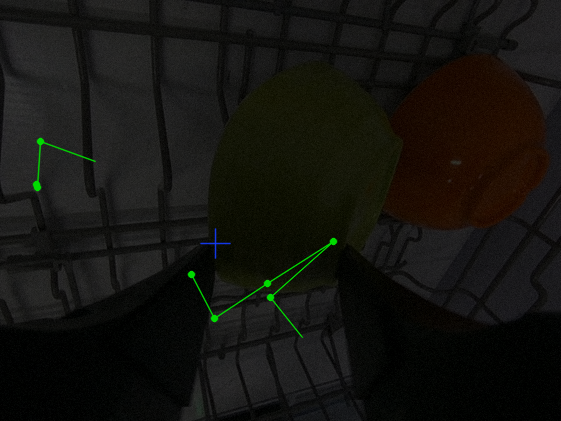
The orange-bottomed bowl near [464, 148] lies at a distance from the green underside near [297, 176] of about 4.3 inches.
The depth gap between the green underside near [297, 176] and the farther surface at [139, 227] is 3.0 inches.
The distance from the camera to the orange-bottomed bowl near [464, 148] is 7.0 inches.
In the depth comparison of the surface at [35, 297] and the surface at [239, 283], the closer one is the surface at [239, 283].
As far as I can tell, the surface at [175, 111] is 6.6 inches from the camera.
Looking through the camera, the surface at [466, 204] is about 7.5 inches away.
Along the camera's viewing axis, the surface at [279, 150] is 4.6 inches out.
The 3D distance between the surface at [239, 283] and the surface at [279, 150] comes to 2.3 inches.
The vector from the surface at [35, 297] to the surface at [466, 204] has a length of 10.1 inches.
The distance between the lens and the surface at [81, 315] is 2.9 inches.
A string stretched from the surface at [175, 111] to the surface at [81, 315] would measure 4.6 inches.
